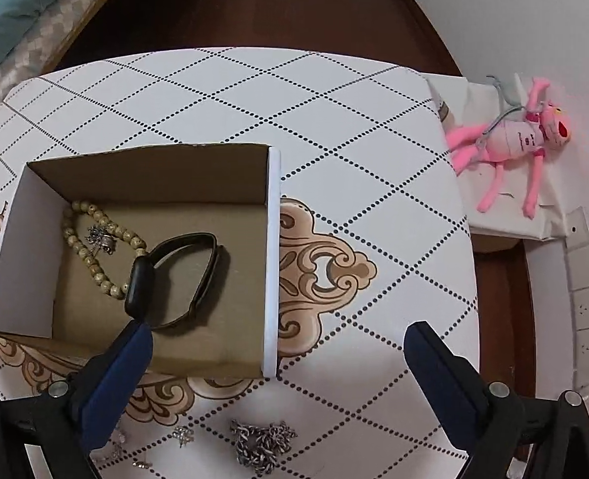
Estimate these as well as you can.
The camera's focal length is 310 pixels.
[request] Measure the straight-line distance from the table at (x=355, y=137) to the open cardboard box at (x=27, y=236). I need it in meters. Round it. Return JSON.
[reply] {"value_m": 0.27}
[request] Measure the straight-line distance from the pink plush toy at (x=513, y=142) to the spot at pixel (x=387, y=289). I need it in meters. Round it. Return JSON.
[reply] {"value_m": 0.58}
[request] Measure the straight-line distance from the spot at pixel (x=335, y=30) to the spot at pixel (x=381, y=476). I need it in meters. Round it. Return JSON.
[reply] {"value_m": 1.29}
